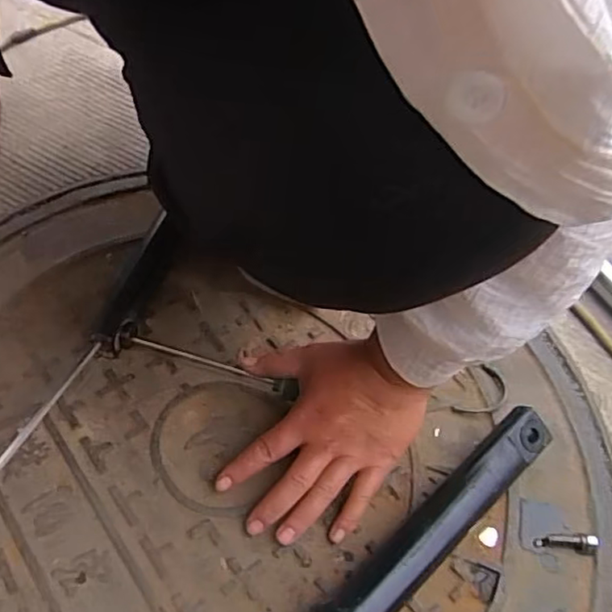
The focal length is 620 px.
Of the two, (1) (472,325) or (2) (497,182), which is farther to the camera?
(1) (472,325)

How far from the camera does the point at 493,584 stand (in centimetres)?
44.5

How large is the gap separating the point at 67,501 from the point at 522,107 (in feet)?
1.315

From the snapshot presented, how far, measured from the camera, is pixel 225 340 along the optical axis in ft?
1.753

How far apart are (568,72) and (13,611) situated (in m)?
0.424

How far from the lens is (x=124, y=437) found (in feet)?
1.524

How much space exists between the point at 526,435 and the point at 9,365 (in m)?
0.413

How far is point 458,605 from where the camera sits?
1.419 ft

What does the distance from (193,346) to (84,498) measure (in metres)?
0.158

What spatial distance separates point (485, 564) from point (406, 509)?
6.6 centimetres

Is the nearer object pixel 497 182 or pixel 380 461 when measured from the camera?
pixel 497 182

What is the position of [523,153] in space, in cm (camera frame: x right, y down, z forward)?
(5.1, -3.5, 16.4)

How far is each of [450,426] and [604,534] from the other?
0.134 m

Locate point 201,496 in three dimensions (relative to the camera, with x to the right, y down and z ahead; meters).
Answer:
(-0.079, 0.145, 0.447)

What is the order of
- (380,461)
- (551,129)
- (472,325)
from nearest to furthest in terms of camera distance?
(551,129) < (472,325) < (380,461)

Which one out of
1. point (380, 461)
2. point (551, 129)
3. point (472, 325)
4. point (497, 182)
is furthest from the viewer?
point (380, 461)

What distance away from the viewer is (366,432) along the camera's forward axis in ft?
1.460

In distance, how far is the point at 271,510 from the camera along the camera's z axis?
433 mm

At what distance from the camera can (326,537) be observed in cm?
44.7

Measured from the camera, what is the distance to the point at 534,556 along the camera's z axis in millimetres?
464

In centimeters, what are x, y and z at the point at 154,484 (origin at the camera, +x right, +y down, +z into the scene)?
(-11.5, 13.6, 44.5)

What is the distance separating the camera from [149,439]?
46.6 cm
